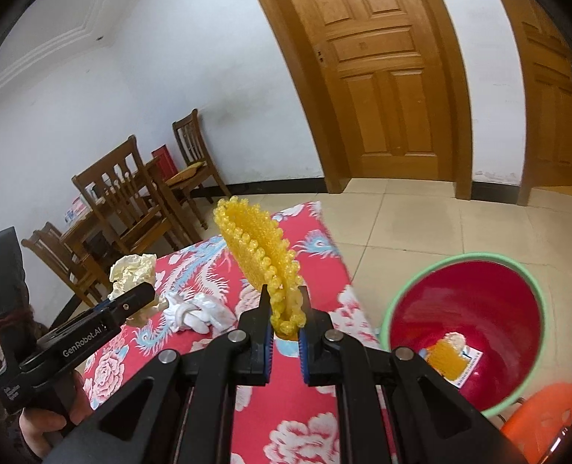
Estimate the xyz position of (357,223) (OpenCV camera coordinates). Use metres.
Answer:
(0.406, -0.050, 1.249)

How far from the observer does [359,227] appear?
1.21m

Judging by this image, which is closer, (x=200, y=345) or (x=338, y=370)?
(x=338, y=370)

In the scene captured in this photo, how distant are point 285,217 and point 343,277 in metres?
0.21

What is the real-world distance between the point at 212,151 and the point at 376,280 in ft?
5.63

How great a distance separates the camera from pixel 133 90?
71.58 inches

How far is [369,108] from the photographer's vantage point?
123.3cm

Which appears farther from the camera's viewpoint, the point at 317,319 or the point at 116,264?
the point at 116,264

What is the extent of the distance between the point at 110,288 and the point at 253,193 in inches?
55.68

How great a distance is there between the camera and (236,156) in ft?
5.97

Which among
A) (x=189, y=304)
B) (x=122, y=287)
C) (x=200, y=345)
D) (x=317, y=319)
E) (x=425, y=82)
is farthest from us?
(x=425, y=82)

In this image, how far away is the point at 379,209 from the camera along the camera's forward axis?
4.149 ft

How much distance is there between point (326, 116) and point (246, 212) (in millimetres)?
1426

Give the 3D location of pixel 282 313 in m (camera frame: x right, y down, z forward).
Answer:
(-0.002, 0.036, 0.096)

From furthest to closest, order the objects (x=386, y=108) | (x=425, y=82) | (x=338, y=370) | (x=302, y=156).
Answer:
(x=302, y=156)
(x=386, y=108)
(x=425, y=82)
(x=338, y=370)

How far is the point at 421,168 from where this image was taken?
4.209ft

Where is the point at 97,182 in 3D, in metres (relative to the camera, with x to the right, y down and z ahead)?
(-0.929, -0.245, 0.820)

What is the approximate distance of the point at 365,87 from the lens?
1147 mm

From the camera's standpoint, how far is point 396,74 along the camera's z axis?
38.73 inches

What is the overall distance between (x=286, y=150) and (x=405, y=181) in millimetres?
860

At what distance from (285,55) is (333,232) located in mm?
1092

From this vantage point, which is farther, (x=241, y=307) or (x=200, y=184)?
(x=200, y=184)

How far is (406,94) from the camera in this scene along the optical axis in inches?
40.99
